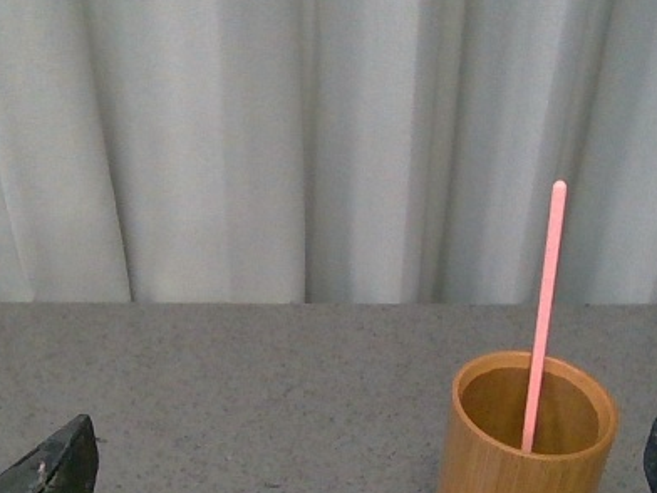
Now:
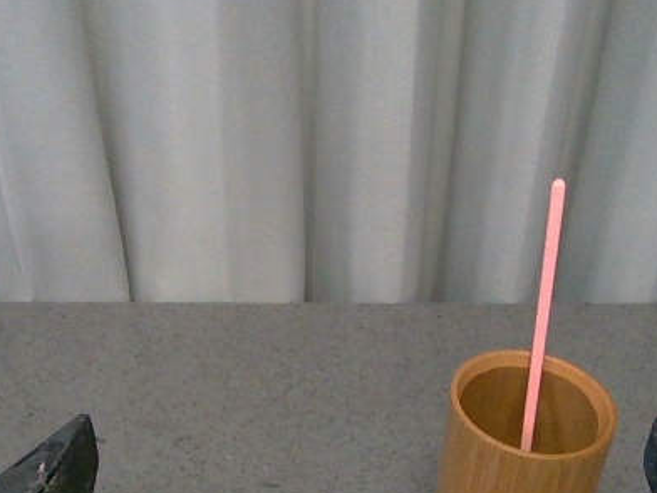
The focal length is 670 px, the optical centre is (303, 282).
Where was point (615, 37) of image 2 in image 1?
[616, 39]
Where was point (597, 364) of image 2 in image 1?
[597, 365]
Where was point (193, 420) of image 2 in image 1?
[194, 420]
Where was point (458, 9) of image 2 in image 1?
[459, 10]
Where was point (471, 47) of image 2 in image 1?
[472, 48]
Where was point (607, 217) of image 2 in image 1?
[607, 218]
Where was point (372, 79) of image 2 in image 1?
[373, 80]
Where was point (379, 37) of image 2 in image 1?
[380, 38]
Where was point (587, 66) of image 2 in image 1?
[587, 67]
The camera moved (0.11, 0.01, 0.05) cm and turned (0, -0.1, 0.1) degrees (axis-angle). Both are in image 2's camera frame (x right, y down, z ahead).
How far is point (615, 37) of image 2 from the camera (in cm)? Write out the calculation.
Match in image 1: (616, 39)
Lens distortion: small
Without the rotation = (616, 39) rotated by (0, 0.1, -0.1) degrees = (617, 38)
Disparity in x = 617 - 615 = 2 px, too small to triangulate
Depth by eye ≈ 58.2 cm
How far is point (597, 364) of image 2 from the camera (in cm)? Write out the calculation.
Match in image 1: (597, 365)
Lens distortion: small
Without the rotation = (597, 365) rotated by (0, 0.1, -0.1) degrees = (599, 365)
Disparity in x = 599 - 597 = 2 px, too small to triangulate
Depth by eye ≈ 57.0 cm
